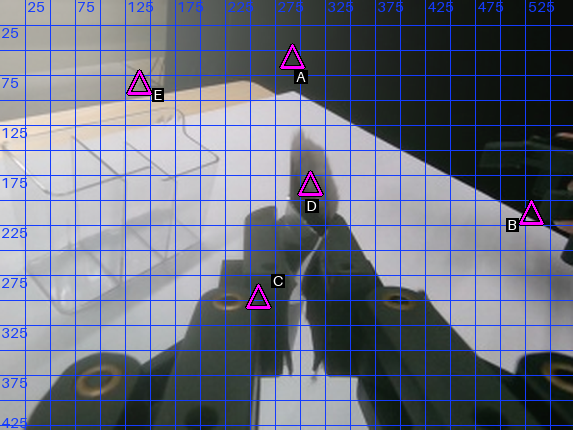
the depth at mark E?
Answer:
About 200.3cm
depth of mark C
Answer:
About 7.6cm
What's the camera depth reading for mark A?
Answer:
About 131.5cm
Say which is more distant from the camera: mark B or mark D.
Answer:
Mark B
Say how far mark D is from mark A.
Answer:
About 133.5cm
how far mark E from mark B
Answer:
About 184.2cm
